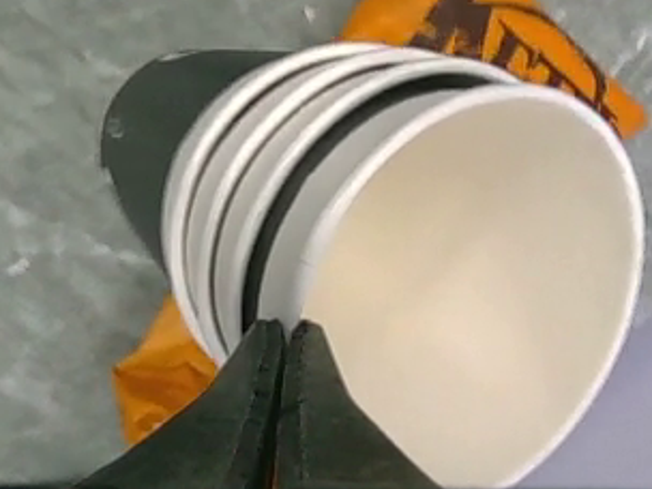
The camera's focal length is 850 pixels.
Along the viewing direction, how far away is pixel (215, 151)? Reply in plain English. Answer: Roughly 19 centimetres.
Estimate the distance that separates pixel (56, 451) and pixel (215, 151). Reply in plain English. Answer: Roughly 23 centimetres in a straight line.
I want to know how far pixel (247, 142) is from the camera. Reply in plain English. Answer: The depth is 18 centimetres.
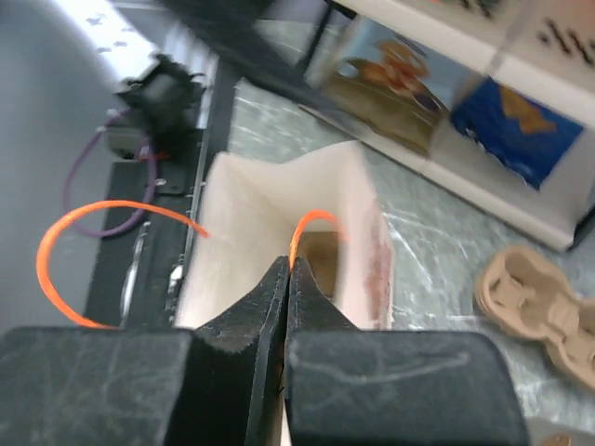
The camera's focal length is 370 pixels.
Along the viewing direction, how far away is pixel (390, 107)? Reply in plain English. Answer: Roughly 53 centimetres.
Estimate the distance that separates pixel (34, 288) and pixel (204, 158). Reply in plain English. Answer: Roughly 29 centimetres in a straight line.
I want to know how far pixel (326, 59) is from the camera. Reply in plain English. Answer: The depth is 60 centimetres.
